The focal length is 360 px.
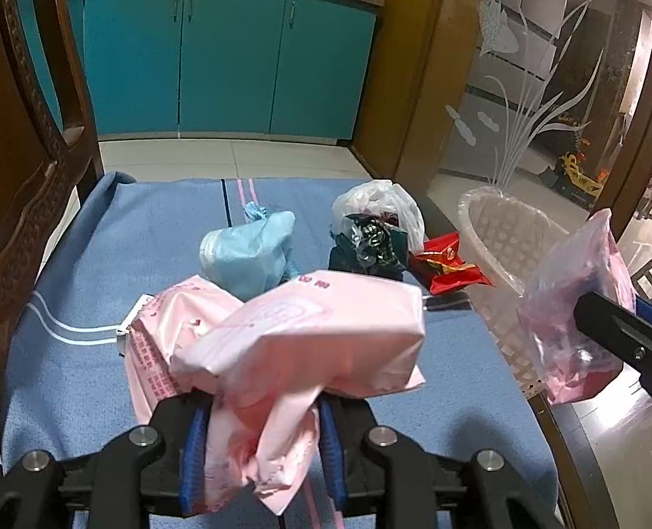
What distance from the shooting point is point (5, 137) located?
164 millimetres

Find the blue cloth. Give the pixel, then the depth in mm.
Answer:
[86,370], 212 mm

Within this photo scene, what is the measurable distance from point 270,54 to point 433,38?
0.70 metres

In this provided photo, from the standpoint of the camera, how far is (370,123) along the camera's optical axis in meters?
1.62

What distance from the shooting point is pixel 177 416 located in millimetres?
80

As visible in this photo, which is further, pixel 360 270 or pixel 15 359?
pixel 360 270

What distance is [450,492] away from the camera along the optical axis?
65 mm

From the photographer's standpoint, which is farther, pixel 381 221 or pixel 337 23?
pixel 337 23

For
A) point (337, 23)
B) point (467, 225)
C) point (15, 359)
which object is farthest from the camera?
point (337, 23)

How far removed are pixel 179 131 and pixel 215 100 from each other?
22.0cm

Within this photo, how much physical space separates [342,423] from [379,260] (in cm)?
25.8

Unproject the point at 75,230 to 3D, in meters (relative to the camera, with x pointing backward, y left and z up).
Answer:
(-0.280, 0.232, 0.035)

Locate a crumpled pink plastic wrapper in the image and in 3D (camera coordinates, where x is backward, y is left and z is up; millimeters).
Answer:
(305,342), at (-85, 5, -18)

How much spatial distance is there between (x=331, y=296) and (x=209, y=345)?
0.03 m

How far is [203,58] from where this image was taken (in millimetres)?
1295

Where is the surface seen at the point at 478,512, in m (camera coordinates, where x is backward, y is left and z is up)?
(-0.056, -0.033, -0.048)

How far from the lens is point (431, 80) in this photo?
116.3 centimetres

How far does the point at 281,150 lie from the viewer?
161.8 centimetres

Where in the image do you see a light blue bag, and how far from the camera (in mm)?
(246, 254), 254 mm

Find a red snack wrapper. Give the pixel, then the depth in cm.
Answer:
[446, 265], 34.2 cm

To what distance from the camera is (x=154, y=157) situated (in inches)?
53.05
